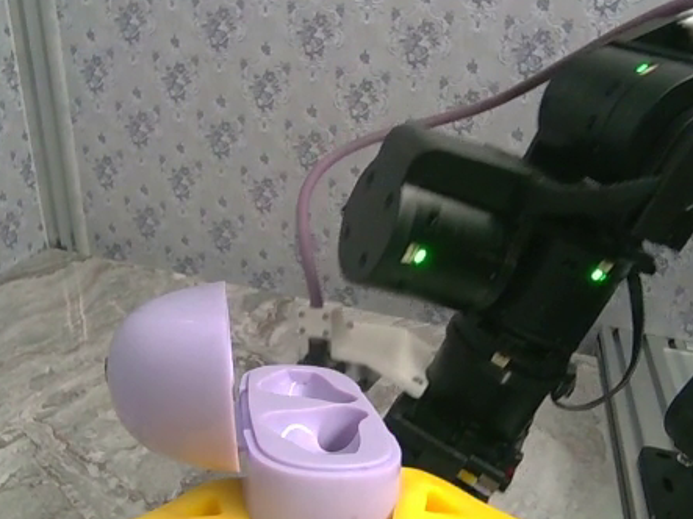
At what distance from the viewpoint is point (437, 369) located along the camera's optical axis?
0.31 meters

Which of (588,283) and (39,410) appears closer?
(588,283)

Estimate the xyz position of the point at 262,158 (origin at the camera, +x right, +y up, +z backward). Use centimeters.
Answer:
(-10.5, 12.5, -76.3)

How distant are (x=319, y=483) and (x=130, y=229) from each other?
845 mm

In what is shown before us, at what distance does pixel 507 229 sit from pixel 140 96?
2.090ft

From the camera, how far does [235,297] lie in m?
0.73

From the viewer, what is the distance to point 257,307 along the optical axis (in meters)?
0.72

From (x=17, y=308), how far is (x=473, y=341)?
57.9 cm

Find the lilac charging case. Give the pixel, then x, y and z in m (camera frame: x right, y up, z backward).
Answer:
[315, 450], at (-0.004, -0.025, -0.080)

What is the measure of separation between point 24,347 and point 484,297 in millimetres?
526

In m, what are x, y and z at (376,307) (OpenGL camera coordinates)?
(0.035, -0.058, -0.746)

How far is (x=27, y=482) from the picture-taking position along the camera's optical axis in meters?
0.45

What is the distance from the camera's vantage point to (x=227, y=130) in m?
0.76

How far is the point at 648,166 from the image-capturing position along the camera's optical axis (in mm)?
244

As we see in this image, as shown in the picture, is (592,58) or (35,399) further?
(35,399)

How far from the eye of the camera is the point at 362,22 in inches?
26.44

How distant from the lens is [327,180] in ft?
2.47

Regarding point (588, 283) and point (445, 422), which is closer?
point (588, 283)
